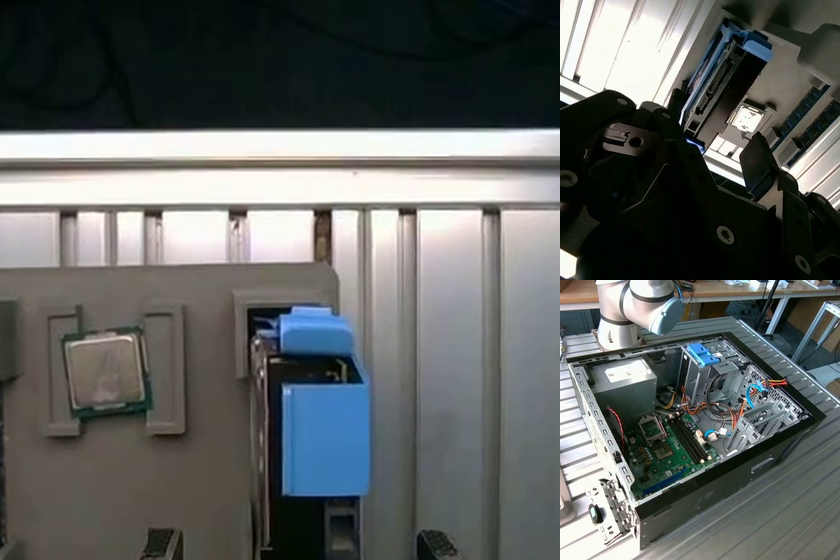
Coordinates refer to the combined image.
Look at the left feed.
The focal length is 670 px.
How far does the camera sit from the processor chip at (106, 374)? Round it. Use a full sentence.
From the lens, the processor chip at (106, 374) is about 29 cm away.

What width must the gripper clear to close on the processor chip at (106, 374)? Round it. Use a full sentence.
The processor chip at (106, 374) measures 4 cm across.

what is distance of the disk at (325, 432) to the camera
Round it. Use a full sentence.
The camera is separated from the disk at (325, 432) by 15 cm.

